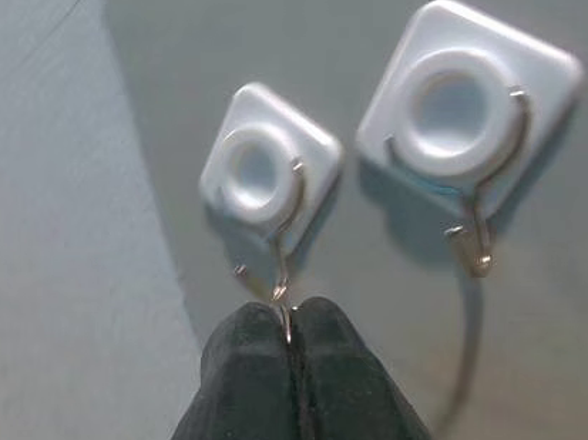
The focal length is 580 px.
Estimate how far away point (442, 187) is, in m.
0.15
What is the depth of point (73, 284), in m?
0.27
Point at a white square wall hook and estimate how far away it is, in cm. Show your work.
Location: (471, 97)
Edges: (386, 71), (540, 148)
Size in the image = √((540 - 386)² + (148 - 71)²) = 172 px
Actual size ≈ 4.3 cm
Distance from the camera = focal length × actual size / size in the image = 580 × 4.3 / 172 = 14.5 cm
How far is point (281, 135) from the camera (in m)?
0.17
